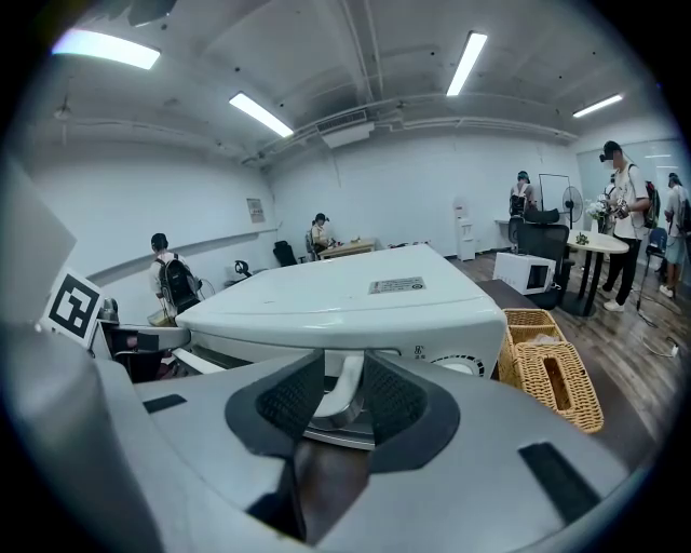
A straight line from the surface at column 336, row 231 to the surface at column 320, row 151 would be 1.92 m long.
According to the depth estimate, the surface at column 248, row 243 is 3.12 m from the camera.
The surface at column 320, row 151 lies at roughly 3.22 m from the camera.
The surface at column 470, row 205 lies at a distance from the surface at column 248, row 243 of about 4.69 m.
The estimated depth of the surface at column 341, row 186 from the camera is 3.37 m.
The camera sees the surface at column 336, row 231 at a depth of 3.71 m.
